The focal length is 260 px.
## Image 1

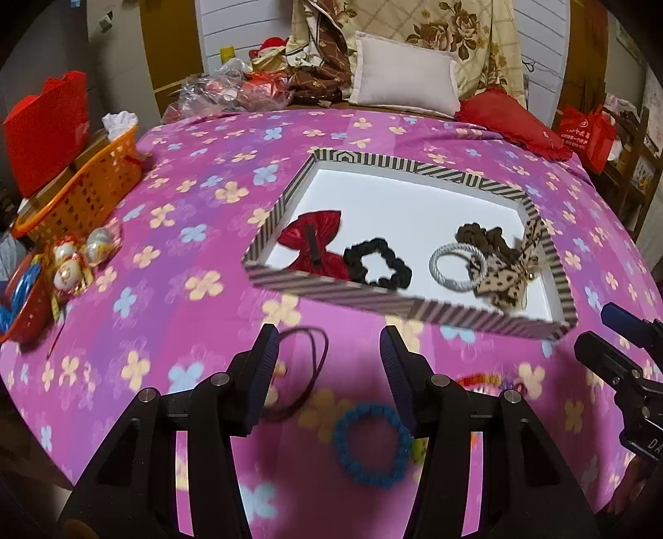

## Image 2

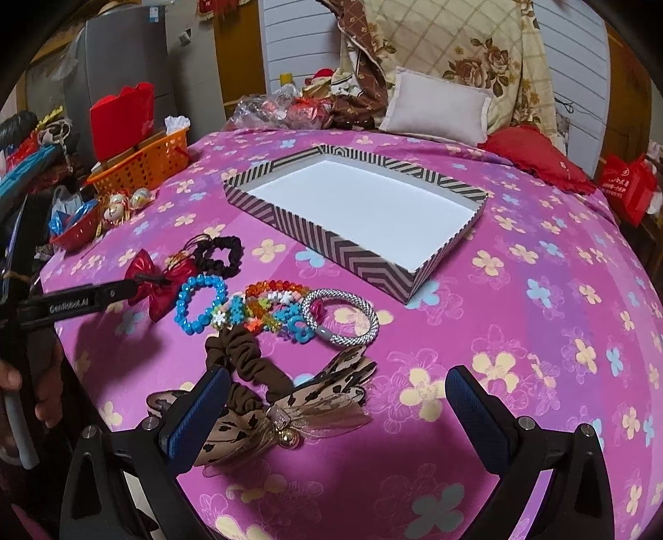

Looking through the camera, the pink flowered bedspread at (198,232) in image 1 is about twenty-nine centimetres away.
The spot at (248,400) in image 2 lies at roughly fifteen centimetres from the camera.
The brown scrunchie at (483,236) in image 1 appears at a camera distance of twenty-five centimetres.
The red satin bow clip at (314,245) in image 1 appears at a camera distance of twenty-four centimetres.
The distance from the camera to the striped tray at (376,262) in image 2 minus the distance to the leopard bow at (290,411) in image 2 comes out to seven centimetres.
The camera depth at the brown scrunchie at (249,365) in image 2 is sixteen centimetres.
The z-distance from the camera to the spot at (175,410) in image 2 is seven centimetres.
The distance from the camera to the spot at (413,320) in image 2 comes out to twenty centimetres.
